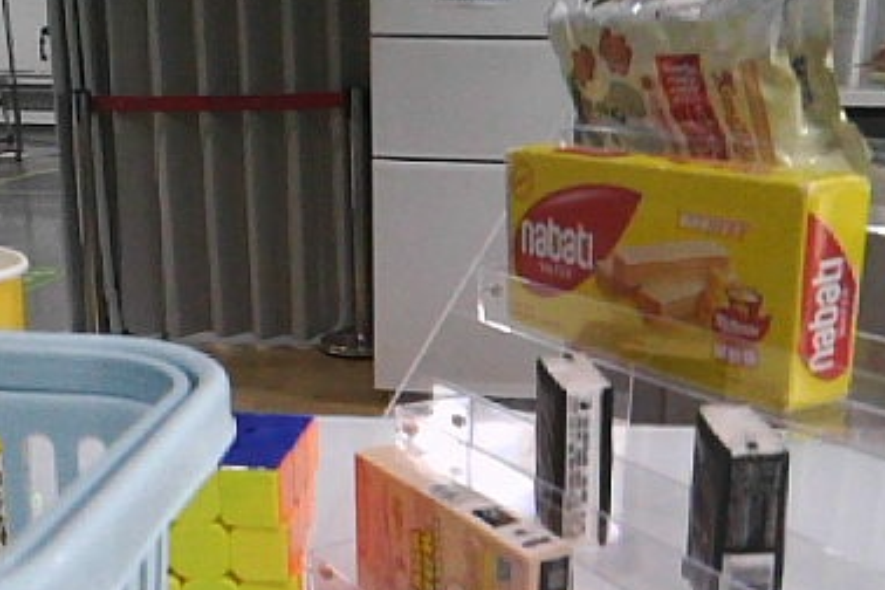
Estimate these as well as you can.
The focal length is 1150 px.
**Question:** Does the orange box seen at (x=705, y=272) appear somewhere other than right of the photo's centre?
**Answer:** No.

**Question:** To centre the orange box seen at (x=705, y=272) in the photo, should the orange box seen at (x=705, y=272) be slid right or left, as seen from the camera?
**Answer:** Left.

